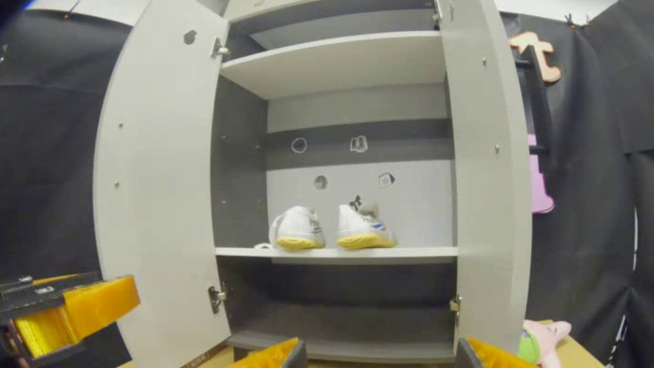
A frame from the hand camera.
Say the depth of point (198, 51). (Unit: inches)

20.9in

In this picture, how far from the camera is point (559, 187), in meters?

0.793m

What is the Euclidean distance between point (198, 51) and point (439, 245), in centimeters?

75.3cm

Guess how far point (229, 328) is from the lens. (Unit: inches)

21.2in

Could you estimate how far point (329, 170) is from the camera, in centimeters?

78.5cm

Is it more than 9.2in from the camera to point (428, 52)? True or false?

True

